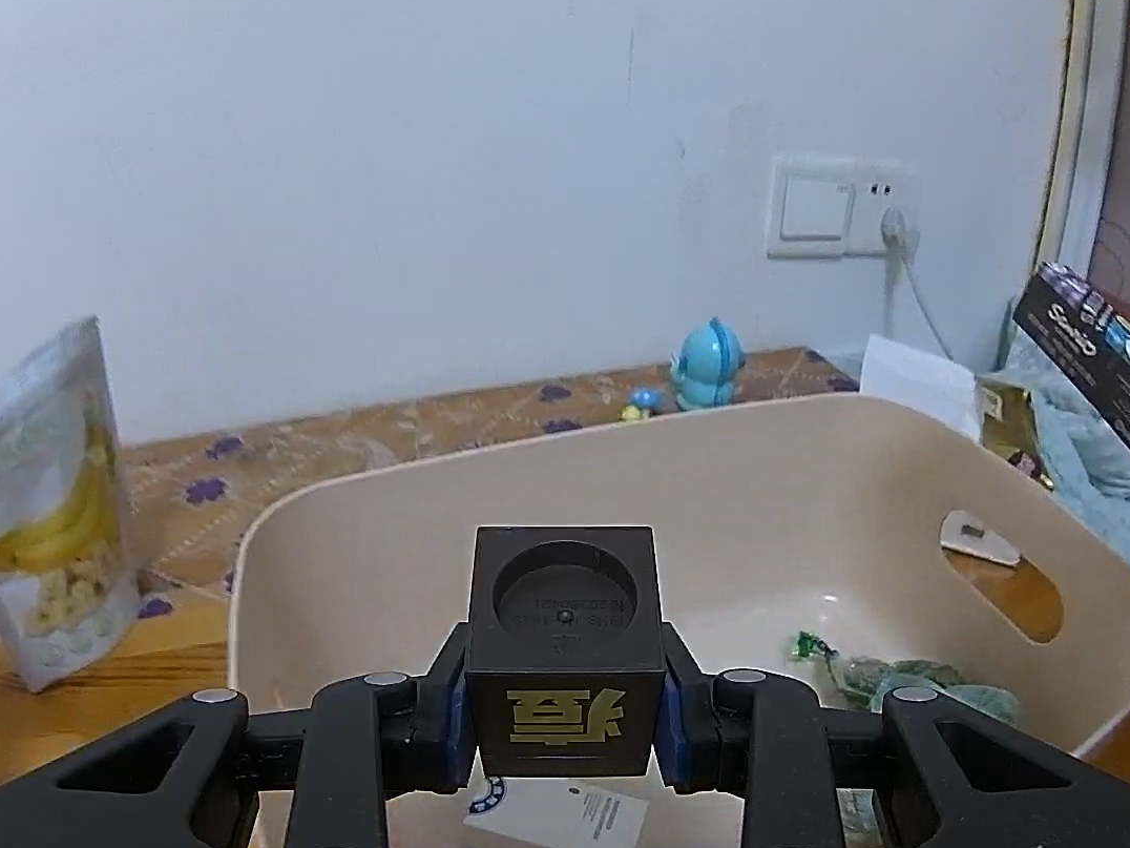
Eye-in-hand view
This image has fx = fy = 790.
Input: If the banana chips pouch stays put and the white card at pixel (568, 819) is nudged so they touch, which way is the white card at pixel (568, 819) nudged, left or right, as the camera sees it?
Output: Left
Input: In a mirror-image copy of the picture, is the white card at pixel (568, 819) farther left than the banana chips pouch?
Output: Yes
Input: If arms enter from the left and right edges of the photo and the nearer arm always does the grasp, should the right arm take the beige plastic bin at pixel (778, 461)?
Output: Yes
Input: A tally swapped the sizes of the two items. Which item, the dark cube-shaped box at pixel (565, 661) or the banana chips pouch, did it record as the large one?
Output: The dark cube-shaped box
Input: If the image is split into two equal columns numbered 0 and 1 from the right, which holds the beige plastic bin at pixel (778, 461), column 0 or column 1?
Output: Column 0
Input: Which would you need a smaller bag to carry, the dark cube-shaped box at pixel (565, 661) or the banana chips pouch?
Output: The dark cube-shaped box
